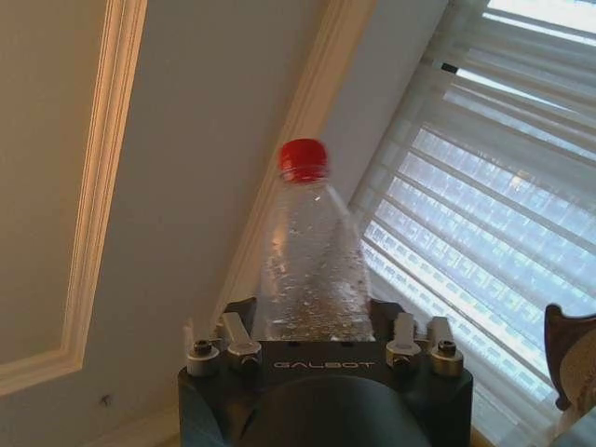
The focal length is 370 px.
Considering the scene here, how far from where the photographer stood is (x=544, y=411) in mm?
2162

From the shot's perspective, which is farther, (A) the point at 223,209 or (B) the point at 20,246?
(A) the point at 223,209

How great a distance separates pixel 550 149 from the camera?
2.060m

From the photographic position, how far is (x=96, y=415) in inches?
99.20

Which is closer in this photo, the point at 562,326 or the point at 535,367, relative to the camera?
the point at 562,326

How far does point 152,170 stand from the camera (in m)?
1.731

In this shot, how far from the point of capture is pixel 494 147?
225.7cm

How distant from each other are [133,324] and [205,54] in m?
1.643

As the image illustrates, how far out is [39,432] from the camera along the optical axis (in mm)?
2232

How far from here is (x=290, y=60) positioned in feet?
6.280

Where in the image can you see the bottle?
(312, 270)

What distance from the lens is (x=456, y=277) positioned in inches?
96.69

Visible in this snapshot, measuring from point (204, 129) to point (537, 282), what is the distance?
2082 mm

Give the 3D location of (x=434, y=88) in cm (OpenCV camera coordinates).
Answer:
(96.6, -94.7, 249.0)

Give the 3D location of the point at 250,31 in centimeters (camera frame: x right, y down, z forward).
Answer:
(-20.1, -89.7, 166.1)

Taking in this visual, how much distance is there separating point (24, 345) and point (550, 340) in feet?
8.585

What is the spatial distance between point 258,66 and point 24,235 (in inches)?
52.52
